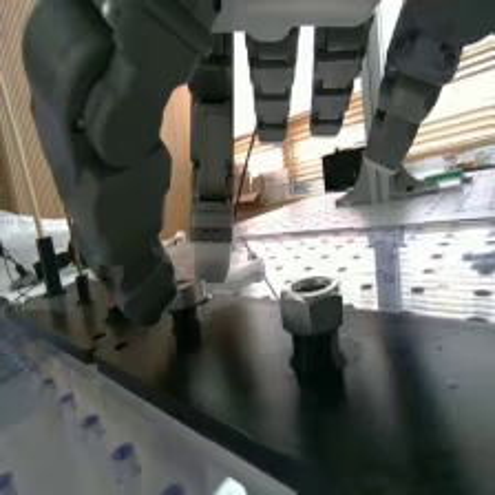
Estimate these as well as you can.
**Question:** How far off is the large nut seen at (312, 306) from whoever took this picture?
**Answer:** That's 0.086 m.

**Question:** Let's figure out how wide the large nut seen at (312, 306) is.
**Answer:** Approximately 0.018 m.

